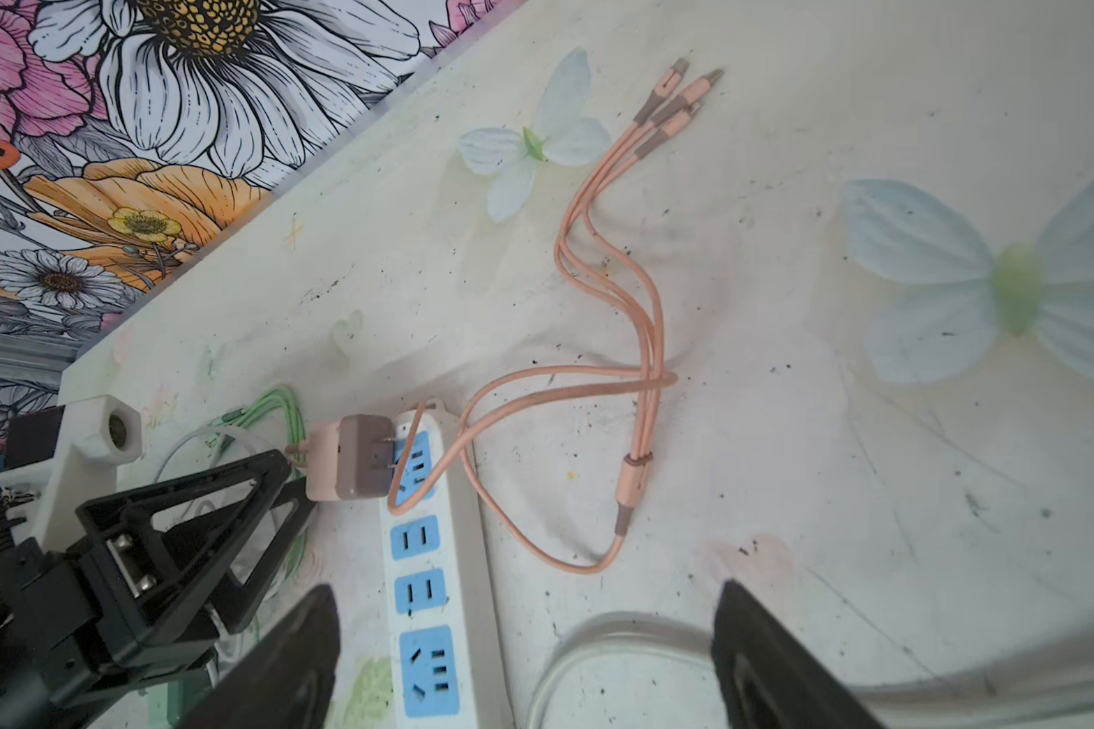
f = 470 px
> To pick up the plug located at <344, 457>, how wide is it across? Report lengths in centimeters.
5.0 centimeters
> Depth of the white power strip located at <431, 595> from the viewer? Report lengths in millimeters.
233 millimeters
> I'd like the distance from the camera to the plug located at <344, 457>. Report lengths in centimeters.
24.7 centimeters
